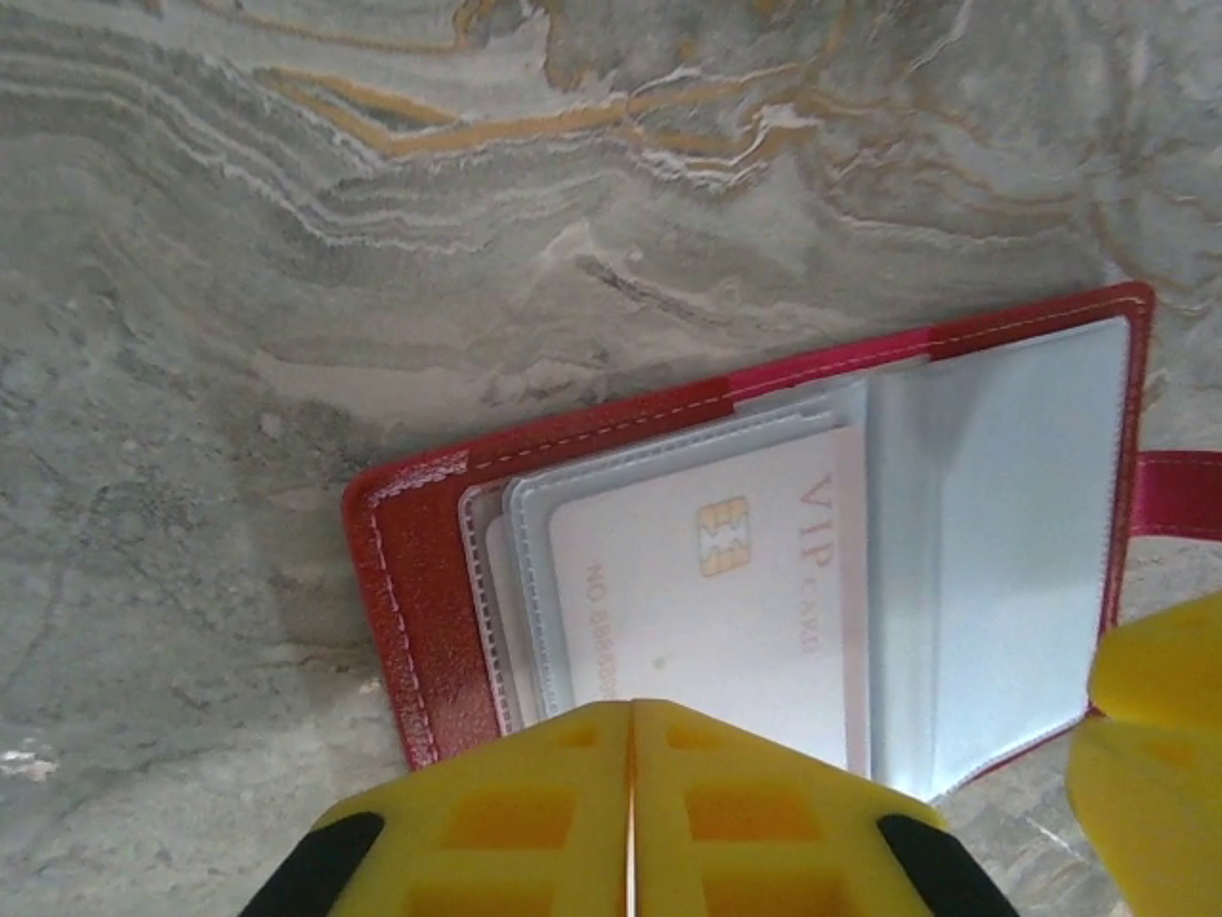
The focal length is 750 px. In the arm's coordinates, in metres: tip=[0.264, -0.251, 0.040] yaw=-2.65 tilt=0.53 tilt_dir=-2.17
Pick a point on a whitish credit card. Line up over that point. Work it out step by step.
Whitish credit card: pixel (697, 612)
Going straight down, the gripper lands at: (578, 683)
Gap right in the picture ≈ 0.020 m
Gap up in the picture ≈ 0.007 m
Picture right, in the arm's axes = (cos(yaw), sin(yaw)) = (cos(-2.65), sin(-2.65)) = (-0.882, -0.472)
Picture up, in the arm's axes = (-sin(yaw), cos(yaw)) = (0.472, -0.882)
Move = gap right × picture right + gap up × picture up = 0.020 × (-0.882, -0.472) + 0.007 × (0.472, -0.882) = (-0.014, -0.016) m
Target = tip + move = (0.264, -0.251) + (-0.014, -0.016) = (0.250, -0.267) m
Distance to move = √((-0.014)² + (-0.016)²) = 0.021 m
Lined up before the move (within 0.02 m)? 0.021 ≥ 0.02, so no
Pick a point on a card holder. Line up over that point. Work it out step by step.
Card holder: pixel (424, 575)
Going straight down, the gripper lands at: (578, 683)
Gap right in the picture ≈ -0.019 m
Gap up in the picture ≈ 0.019 m
Picture right, in the arm's axes = (cos(yaw), sin(yaw)) = (cos(-2.65), sin(-2.65)) = (-0.882, -0.472)
Picture up, in the arm's axes = (-sin(yaw), cos(yaw)) = (0.472, -0.882)
Move = gap right × picture right + gap up × picture up = -0.019 × (-0.882, -0.472) + 0.019 × (0.472, -0.882) = (0.026, -0.008) m
Target = tip + move = (0.264, -0.251) + (0.026, -0.008) = (0.290, -0.259) m
Distance to move = √(0.026² + (-0.008)²) = 0.027 m
Lined up before the move (within 0.02 m)? 0.027 ≥ 0.02, so no
